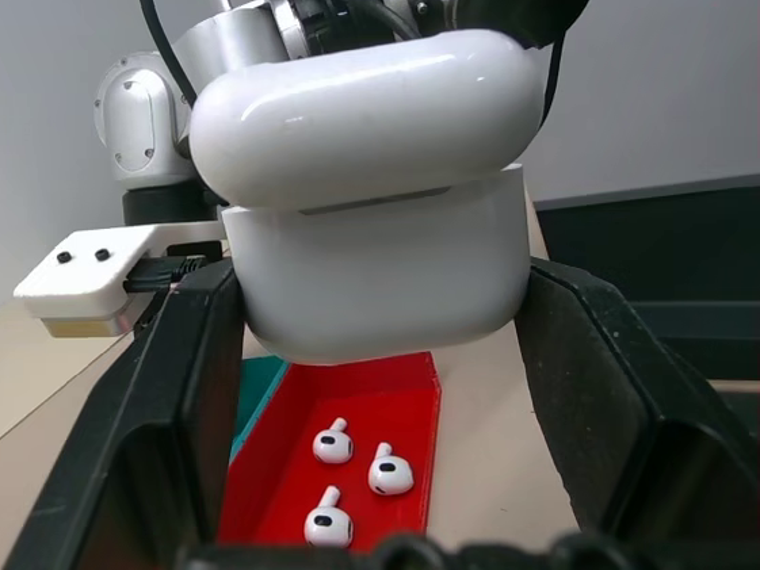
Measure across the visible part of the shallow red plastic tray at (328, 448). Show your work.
True size ≈ 8.3 cm
Edges: (245, 444), (434, 454)
Apparent size = √((434 - 245)² + (454 - 444)²) = 189 px
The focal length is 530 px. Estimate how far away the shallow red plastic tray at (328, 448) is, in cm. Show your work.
Distance from the camera = focal length · true size / apparent size = 530 · 8.3 / 189 = 23.3 cm
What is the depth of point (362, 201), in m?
0.084
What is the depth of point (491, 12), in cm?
24.0
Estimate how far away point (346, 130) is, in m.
0.070
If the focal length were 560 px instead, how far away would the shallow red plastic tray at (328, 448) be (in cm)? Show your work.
Distance from the camera = focal length · true size / apparent size = 560 · 8.3 / 189 = 24.6 cm
